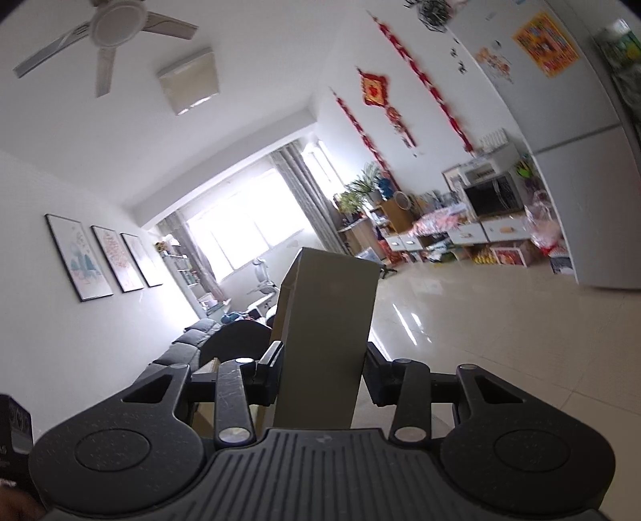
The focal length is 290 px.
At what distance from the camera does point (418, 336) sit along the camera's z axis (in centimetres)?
192.5

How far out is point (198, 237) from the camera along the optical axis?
4.654 m

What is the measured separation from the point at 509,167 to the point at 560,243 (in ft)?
1.834

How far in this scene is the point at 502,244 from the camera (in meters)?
1.926

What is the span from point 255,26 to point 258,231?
3.452 meters

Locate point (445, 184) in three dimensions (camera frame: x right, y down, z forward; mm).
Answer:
(1121, -838, 2495)

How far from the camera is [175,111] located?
210.9 cm

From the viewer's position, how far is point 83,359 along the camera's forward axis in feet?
3.893

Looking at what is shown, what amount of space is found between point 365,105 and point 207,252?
11.042ft

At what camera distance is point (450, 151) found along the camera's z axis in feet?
7.125

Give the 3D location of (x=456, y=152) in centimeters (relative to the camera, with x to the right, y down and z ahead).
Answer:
(108.4, -100.8, 212.6)

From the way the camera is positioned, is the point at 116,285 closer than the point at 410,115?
Yes

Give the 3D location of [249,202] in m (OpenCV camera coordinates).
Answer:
(-1.219, -1.233, 4.795)

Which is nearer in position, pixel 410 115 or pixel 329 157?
pixel 410 115

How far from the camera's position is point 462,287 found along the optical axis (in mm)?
2139

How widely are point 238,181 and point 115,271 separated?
3049 millimetres

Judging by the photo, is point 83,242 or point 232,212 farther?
point 232,212

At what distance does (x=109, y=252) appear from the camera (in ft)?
7.004

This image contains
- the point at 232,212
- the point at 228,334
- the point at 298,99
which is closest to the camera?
the point at 228,334

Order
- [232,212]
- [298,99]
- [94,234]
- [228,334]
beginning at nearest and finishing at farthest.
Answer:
[228,334]
[94,234]
[298,99]
[232,212]

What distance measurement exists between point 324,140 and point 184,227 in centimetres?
258.2

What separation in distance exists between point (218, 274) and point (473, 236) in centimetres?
393.4

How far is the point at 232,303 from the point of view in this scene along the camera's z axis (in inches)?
186.91
